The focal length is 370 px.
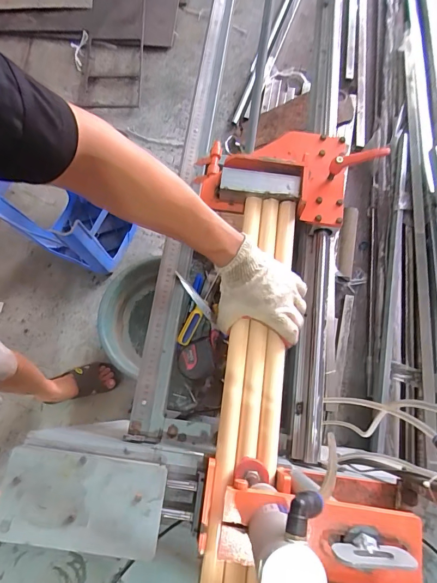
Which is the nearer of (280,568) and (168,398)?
(280,568)

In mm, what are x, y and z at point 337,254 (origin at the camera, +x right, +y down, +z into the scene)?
(429, -134, 1329)

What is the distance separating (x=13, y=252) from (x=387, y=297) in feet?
4.517

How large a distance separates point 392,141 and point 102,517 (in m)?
1.720

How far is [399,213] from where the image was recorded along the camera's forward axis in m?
1.409

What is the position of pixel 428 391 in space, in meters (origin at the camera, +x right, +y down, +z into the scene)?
(0.655, 0.313, 1.155)

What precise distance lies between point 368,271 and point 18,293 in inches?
51.24

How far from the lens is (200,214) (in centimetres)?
42.9

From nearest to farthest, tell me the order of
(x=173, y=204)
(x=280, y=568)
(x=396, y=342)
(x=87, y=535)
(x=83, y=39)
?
1. (x=280, y=568)
2. (x=173, y=204)
3. (x=87, y=535)
4. (x=396, y=342)
5. (x=83, y=39)

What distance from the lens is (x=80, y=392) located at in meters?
1.164

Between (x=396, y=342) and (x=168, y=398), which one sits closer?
(x=168, y=398)

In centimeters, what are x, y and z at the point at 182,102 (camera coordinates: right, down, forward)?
(-15.5, -81.2, 158.3)

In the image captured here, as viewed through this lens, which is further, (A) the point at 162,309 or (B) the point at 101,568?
(A) the point at 162,309

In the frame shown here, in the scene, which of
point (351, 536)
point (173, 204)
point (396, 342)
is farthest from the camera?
point (396, 342)

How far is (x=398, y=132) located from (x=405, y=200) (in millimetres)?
378

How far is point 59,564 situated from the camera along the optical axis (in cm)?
46.7

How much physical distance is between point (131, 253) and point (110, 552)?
1.022 metres

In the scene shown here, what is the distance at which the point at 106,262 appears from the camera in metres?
1.176

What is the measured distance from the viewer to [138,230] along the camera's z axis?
136.5cm

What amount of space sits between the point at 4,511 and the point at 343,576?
40.9cm

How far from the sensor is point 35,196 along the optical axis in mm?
1371

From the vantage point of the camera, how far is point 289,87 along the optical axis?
1.706 meters

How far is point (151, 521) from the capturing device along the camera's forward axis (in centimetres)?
45.1
